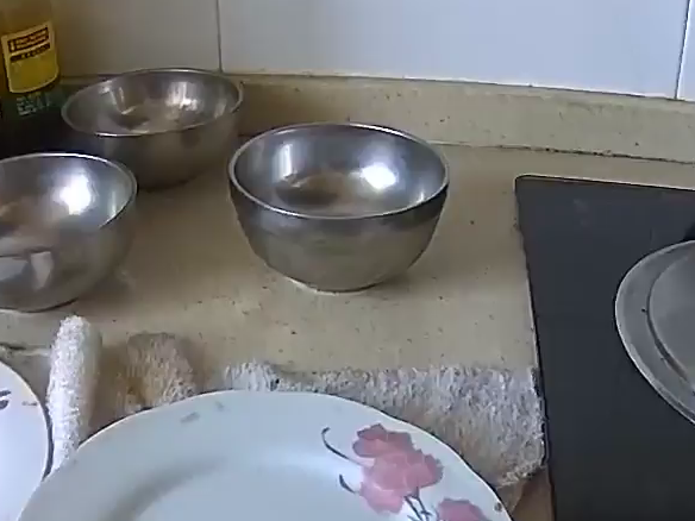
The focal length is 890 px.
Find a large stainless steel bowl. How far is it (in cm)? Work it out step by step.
Position in the image: (364, 228)
Endpoints: (235, 207), (443, 207)
Size in pixels = 443 − 235 = 208 px
Physical size ≈ 10.0 cm
Depth = focal length × physical size ÷ size in pixels = 890 × 10.0 ÷ 208 = 42.8 cm
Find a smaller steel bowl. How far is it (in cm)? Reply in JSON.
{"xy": [20, 213], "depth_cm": 47.2}
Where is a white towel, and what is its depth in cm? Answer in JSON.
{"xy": [483, 412], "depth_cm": 37.5}
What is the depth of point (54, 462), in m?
0.338
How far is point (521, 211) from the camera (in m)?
0.517
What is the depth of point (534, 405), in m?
0.379
